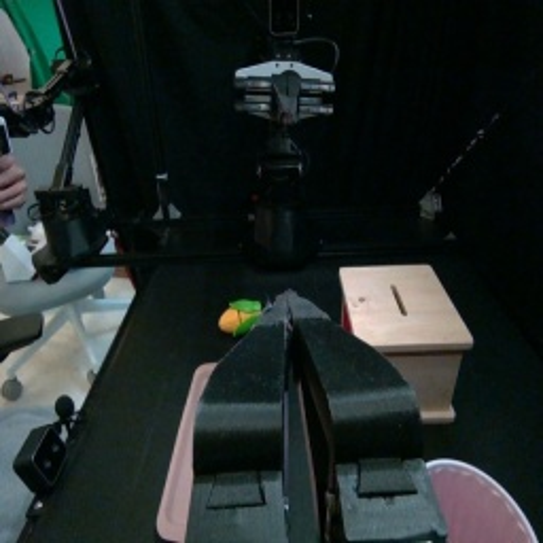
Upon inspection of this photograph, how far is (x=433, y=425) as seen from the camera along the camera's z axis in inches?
18.11

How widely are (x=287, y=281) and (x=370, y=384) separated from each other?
66.8 cm

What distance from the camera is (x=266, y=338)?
10.2cm

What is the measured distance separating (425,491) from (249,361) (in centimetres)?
4.7

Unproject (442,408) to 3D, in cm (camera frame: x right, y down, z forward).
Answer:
(23.5, 14.5, 46.0)

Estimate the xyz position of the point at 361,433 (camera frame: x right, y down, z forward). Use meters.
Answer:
(0.019, 0.026, 0.071)

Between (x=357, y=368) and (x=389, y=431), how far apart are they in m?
0.02

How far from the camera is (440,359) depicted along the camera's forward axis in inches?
16.72

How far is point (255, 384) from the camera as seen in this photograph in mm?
82

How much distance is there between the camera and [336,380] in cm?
8.3

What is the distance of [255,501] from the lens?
0.225ft

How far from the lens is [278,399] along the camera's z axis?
77 mm

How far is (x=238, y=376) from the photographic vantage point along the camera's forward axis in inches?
3.34

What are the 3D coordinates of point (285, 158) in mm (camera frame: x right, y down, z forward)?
(26, -183, 727)

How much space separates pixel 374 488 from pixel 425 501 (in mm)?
10

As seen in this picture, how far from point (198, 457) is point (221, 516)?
0.01 meters

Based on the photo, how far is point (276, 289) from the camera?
72.1 cm
